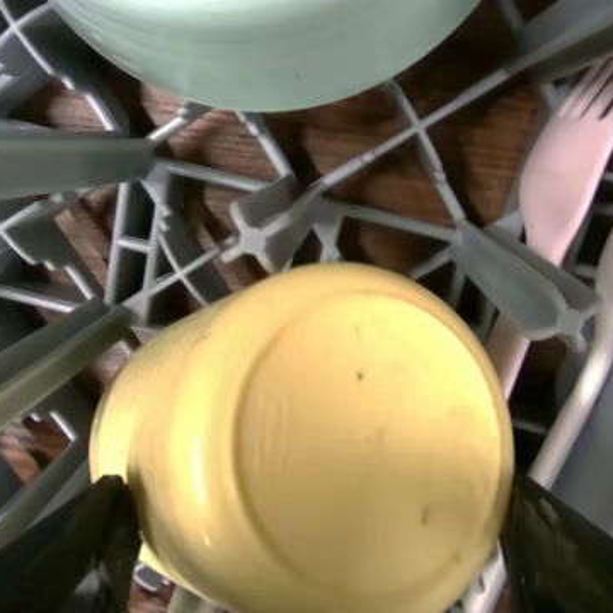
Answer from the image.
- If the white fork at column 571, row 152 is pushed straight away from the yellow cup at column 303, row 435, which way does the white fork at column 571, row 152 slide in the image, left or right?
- Right.
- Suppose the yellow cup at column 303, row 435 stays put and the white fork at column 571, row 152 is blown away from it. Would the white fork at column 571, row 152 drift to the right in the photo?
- Yes.
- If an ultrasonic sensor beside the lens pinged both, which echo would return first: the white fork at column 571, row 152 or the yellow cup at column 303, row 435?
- The yellow cup.
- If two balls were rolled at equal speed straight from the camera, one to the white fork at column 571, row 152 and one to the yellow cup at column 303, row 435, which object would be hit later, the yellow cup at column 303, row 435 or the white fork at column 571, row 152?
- The white fork.
